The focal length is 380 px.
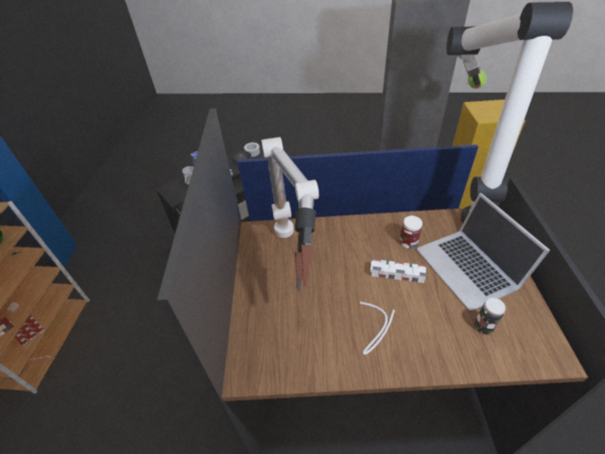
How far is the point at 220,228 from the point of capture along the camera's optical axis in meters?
1.25

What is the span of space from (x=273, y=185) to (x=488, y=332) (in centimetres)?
87.9

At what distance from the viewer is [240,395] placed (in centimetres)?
113.3

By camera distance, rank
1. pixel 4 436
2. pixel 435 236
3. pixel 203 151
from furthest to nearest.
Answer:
pixel 4 436 → pixel 435 236 → pixel 203 151

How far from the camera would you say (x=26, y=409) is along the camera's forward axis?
6.774 feet

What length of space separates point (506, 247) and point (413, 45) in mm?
1298

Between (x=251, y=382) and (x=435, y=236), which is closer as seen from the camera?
(x=251, y=382)

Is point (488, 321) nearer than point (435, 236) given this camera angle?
Yes

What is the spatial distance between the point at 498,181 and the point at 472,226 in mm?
188

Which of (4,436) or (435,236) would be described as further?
(4,436)

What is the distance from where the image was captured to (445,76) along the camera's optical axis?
2.21m

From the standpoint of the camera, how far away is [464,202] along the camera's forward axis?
2651mm

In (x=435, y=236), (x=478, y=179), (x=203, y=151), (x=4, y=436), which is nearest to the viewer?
(x=203, y=151)

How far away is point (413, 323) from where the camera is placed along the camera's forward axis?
1.27 m

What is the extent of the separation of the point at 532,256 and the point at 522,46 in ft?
2.13

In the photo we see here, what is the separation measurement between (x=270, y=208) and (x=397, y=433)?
1284mm

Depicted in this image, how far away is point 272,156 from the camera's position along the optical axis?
1337 millimetres

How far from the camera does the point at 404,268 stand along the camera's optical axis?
1379 millimetres

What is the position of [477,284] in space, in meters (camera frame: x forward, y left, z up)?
(1.347, -0.616, -0.203)

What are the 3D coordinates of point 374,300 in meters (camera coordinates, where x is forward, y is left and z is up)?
(1.340, -0.253, -0.255)

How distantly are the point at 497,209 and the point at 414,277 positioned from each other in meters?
0.38

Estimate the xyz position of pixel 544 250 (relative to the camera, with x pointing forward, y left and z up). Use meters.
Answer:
(1.215, -0.769, -0.076)

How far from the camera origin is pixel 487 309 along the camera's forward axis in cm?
115.6
